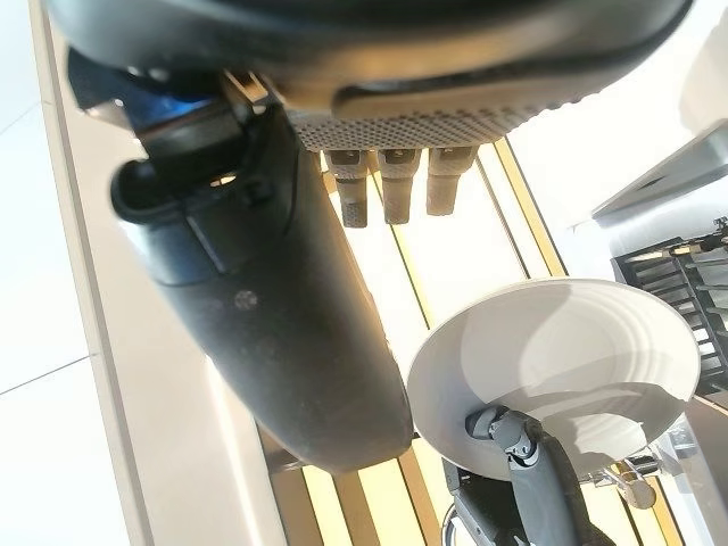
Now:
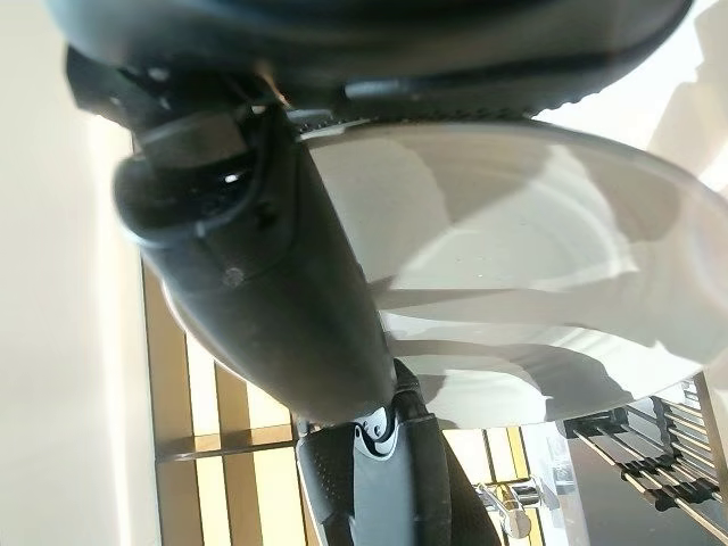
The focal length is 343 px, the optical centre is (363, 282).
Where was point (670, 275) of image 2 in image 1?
out of view
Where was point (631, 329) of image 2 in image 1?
out of view
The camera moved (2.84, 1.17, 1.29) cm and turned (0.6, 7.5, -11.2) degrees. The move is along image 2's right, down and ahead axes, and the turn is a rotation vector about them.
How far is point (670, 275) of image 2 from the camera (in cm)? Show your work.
In image 1: out of view, so can't triangulate
Depth by eye ≈ 12.1 cm
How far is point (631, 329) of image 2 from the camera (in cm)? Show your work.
In image 1: out of view, so can't triangulate
Depth by eye ≈ 14.5 cm
